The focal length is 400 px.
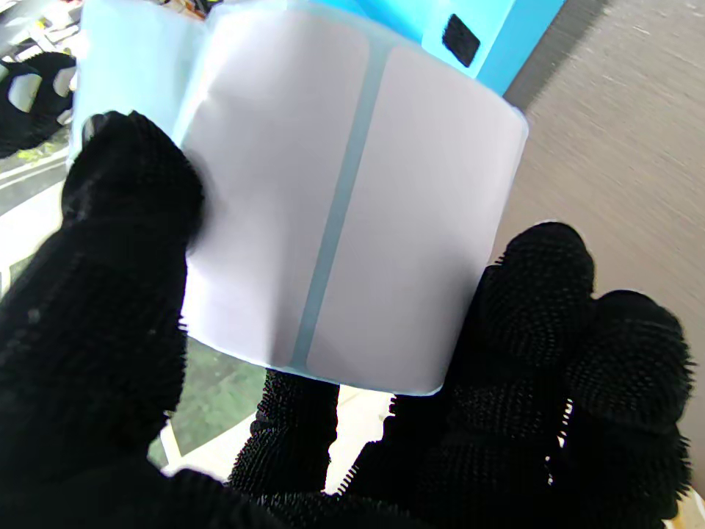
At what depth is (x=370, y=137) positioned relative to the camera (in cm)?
8.2

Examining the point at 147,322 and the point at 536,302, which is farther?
the point at 536,302

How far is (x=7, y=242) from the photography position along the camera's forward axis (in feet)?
2.073

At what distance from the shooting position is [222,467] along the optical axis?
1.329 ft

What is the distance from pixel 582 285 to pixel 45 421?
0.094 m

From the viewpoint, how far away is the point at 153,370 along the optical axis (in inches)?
2.43

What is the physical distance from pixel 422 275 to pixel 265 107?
0.048 metres

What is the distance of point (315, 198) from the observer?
0.083 metres

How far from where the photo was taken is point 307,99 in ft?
0.262

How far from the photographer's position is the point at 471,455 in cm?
8.7

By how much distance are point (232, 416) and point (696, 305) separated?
1.395 ft

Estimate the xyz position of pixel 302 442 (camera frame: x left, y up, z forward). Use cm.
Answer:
(1.4, -5.2, 11.5)

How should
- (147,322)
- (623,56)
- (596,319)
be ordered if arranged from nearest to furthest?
(147,322) → (596,319) → (623,56)

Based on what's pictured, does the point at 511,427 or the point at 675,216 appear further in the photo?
the point at 675,216

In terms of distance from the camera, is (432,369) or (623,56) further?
(623,56)

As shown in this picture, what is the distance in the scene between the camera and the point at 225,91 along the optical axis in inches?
3.27

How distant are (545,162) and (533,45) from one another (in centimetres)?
8.9

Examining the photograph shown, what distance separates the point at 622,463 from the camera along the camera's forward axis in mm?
78

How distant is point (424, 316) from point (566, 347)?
0.030 m

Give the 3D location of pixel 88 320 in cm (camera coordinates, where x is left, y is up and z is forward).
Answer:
(3.7, -0.8, 5.7)

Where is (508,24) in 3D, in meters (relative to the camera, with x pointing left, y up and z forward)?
(-0.082, 0.126, 0.214)

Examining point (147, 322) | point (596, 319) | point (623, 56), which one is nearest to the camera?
point (147, 322)

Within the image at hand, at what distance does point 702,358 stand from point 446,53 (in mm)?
276
